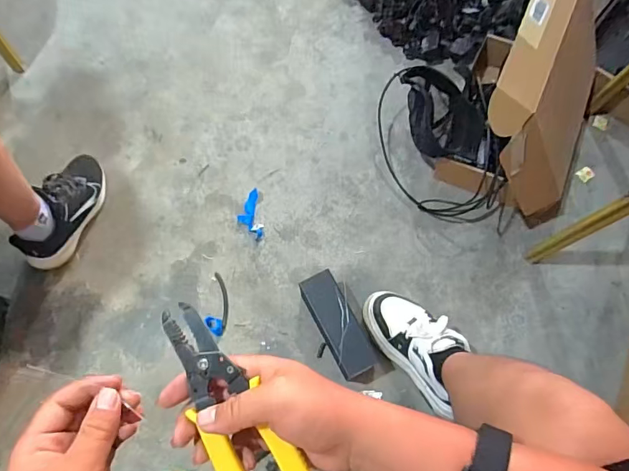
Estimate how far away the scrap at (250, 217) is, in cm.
97.8
